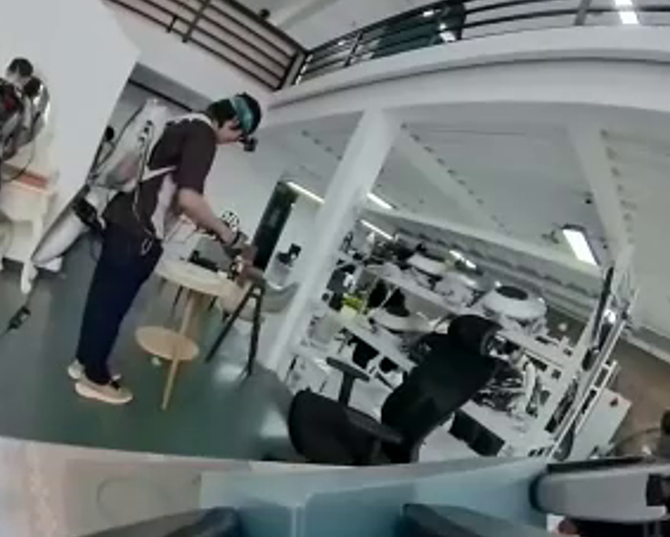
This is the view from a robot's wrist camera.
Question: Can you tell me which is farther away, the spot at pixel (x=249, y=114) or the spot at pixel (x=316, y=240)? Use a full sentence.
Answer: Of the spot at pixel (x=249, y=114) and the spot at pixel (x=316, y=240), the one with the larger depth is the spot at pixel (x=316, y=240).

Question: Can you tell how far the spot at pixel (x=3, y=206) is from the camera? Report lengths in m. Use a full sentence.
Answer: Relative to the camera, the spot at pixel (x=3, y=206) sits at a depth of 1.97 m.

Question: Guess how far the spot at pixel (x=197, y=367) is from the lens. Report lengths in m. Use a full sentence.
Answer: The range from the camera to the spot at pixel (x=197, y=367) is 2.36 m.

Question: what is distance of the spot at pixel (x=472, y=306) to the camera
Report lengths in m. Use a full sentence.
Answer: In camera coordinates, the spot at pixel (x=472, y=306) has a depth of 1.85 m.

